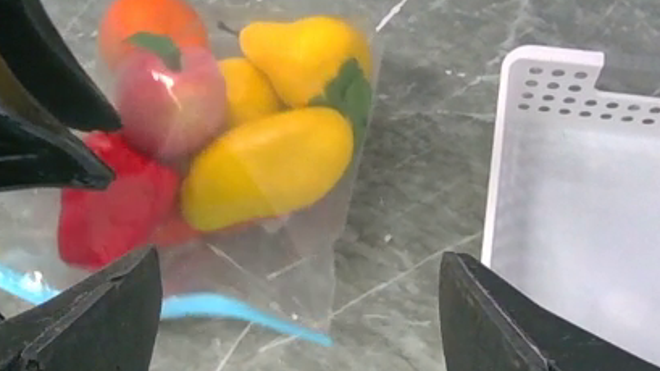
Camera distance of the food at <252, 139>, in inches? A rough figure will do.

17 inches

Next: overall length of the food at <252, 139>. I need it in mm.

111 millimetres

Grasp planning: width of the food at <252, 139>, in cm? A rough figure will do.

6 centimetres

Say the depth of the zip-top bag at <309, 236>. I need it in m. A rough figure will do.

0.48 metres

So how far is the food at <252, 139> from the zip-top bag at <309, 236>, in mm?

90 millimetres

